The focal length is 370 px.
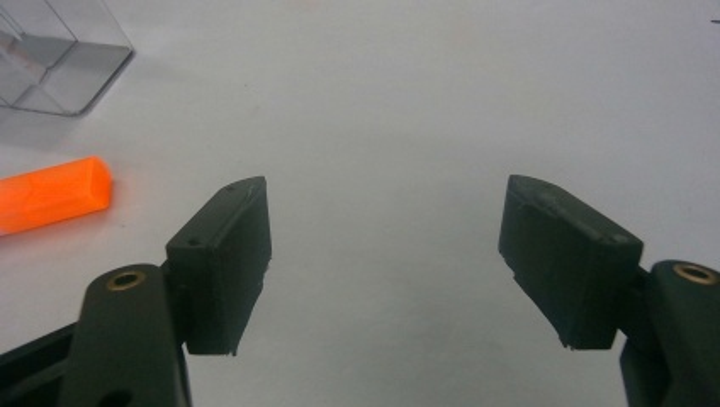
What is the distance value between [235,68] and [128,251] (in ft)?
0.374

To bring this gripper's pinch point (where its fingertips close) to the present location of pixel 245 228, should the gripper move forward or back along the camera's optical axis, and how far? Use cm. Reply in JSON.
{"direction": "back", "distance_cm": 3.2}

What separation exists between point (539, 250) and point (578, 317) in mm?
17

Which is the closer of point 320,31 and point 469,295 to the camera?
point 469,295

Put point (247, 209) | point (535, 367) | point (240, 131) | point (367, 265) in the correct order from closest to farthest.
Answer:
1. point (247, 209)
2. point (535, 367)
3. point (367, 265)
4. point (240, 131)

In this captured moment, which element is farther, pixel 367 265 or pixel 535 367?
pixel 367 265

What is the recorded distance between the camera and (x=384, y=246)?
145 millimetres

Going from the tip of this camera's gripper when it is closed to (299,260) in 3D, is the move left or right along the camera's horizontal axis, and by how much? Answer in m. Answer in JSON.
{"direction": "left", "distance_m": 0.032}

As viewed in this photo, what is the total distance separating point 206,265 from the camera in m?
0.066

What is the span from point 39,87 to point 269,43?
11.5cm

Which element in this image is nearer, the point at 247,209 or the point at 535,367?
the point at 247,209

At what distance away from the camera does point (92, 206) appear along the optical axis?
15.3 cm

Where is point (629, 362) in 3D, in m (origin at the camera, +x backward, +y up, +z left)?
(-0.065, -0.028, -0.048)

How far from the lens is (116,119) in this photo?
19.2 centimetres

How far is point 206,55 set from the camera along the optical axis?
21.5 centimetres

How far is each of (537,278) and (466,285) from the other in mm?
52

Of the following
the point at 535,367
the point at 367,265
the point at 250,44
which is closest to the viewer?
the point at 535,367

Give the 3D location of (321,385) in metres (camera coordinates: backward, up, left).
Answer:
(-0.120, -0.060, 0.012)

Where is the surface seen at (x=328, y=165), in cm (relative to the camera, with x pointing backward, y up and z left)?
(-16.7, 1.7, 1.4)

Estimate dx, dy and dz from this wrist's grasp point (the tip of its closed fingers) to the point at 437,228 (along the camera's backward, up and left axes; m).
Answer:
(-0.035, -0.003, -0.022)

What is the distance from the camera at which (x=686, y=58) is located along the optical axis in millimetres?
189

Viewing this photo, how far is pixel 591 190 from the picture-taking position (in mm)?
152

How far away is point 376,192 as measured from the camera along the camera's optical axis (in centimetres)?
15.8

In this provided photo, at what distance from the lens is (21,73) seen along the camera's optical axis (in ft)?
0.565

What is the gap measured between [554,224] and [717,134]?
0.490 feet

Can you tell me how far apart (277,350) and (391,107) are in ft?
0.399

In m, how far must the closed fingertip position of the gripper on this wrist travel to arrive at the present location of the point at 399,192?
0.047
